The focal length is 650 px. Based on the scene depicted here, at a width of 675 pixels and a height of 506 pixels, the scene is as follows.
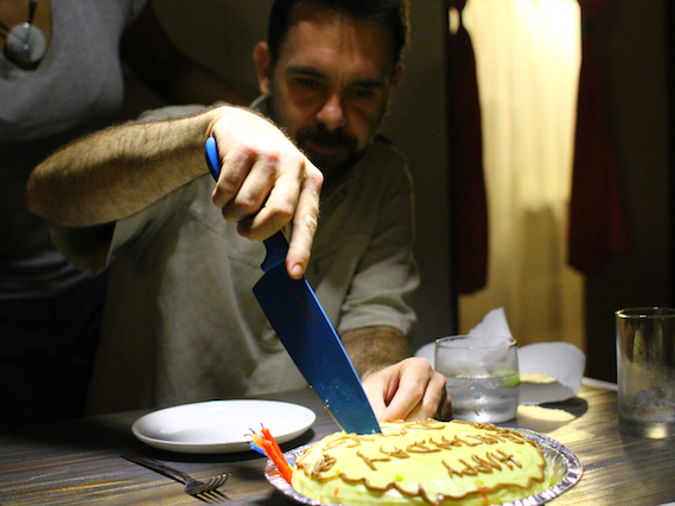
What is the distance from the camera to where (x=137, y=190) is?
3.98ft

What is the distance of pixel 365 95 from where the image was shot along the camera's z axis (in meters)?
1.70

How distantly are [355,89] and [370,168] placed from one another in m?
0.21

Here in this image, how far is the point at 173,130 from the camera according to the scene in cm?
107

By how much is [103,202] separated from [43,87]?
0.43 metres

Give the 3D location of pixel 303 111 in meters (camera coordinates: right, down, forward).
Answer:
(-0.09, -0.36, 1.63)

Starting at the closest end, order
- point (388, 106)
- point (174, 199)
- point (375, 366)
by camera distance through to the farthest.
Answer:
point (375, 366)
point (174, 199)
point (388, 106)

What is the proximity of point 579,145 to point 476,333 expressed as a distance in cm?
193

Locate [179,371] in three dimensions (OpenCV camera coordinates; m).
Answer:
(-0.39, 0.29, 1.59)

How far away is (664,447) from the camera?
32.7 inches

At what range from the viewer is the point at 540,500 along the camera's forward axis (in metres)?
0.53

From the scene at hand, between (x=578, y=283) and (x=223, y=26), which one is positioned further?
(x=578, y=283)

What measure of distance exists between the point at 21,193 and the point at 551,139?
2.28 metres

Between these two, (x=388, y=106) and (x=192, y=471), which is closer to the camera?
(x=192, y=471)

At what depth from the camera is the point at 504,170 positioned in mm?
2819

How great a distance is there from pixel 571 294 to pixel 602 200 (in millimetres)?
477

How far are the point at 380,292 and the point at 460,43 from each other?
106 centimetres

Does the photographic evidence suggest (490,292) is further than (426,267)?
Yes

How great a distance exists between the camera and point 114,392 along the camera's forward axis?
5.50ft

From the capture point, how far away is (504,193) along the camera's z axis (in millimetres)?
2804

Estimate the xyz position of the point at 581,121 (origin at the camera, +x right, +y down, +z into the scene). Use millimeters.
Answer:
(1066, -574, 2837)

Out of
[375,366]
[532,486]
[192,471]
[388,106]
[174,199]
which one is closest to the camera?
[532,486]

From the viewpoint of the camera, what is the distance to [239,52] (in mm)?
1726
